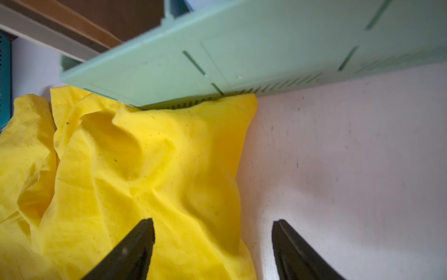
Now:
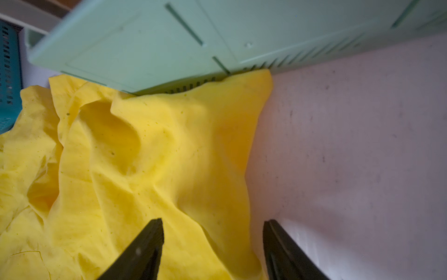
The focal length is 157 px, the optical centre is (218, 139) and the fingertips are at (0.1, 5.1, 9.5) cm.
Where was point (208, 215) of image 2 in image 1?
[206, 215]
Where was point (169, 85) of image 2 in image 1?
[171, 102]
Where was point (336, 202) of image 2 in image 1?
[308, 200]
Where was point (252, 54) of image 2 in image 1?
[242, 82]
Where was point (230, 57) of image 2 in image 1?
[225, 84]
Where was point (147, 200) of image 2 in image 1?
[146, 204]
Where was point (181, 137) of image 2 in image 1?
[183, 146]
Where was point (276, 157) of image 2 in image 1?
[261, 164]
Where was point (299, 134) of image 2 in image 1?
[278, 145]
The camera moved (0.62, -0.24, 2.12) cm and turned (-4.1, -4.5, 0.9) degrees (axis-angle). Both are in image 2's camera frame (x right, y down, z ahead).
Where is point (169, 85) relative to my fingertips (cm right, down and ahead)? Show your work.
Same point in image 1: (171, 102)
Lens distortion: small
With the camera's turn undone = (171, 102) rotated by (4.1, 4.5, -0.9) degrees = (183, 91)
Parallax in x = 183 - 169 = 14 px
Pixels from centre = 183 - 218 = -35 px
Depth = (focal length * move right - pixels from centre * move ahead) / parallax = (157 * 0.62 - (-35) * 2.12) / 14 = (97.34 - (-74.2)) / 14 = 171.54 / 14 = 12.3 cm
Right of the camera ~ -3.8 cm
Down from the camera ~ -4.0 cm
Offset = (right, down, depth) - fingertips = (-3.8, -4.0, 12.3) - (0.1, 5.1, 9.5) = (-3.9, -9.1, 2.8) cm
Between the fingers? no
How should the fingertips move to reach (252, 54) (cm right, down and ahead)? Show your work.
Same point in image 1: (242, 82)
Lens distortion: small, but non-square pixels can throw off triangulation
Estimated depth ~ 8.5 cm
Right of the camera ~ 1.9 cm
Down from the camera ~ -4.3 cm
Offset = (right, down, depth) - fingertips = (1.9, -4.3, 8.5) - (0.1, 5.1, 9.5) = (1.8, -9.4, -1.0) cm
Between the fingers? no
